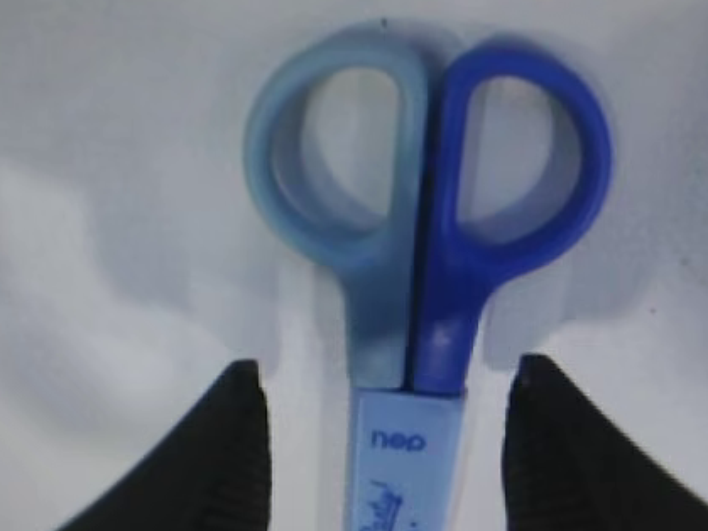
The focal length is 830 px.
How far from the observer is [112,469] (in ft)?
0.50

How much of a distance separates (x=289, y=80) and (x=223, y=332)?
0.144 ft

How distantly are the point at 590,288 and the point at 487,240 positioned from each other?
0.02m

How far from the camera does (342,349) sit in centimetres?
13.7

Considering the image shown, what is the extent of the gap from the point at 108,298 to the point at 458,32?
0.07 m

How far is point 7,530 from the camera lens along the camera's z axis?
0.520 feet

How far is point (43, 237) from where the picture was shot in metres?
0.13

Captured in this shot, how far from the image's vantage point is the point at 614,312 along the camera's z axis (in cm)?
13.0

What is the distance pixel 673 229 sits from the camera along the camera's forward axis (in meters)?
0.12

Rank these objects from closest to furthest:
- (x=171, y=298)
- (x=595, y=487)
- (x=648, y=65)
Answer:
(x=595, y=487), (x=648, y=65), (x=171, y=298)

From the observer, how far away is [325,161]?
0.12 metres

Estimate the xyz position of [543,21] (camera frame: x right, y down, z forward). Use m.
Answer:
(0.027, -0.034, 0.114)

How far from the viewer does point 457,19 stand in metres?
0.12

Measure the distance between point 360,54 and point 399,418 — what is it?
57 mm

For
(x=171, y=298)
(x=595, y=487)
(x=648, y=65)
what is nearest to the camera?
(x=595, y=487)

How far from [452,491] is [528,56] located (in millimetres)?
75

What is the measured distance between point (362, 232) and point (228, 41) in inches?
1.36

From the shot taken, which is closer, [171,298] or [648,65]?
[648,65]

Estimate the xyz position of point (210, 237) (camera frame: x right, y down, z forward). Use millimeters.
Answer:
(-23, -4, 132)

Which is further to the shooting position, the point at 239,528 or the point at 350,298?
the point at 350,298

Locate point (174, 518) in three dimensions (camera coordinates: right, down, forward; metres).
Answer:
(-0.017, 0.024, 0.081)

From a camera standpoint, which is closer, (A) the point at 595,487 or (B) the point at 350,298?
(A) the point at 595,487

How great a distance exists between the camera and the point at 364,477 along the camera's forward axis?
13.8 centimetres
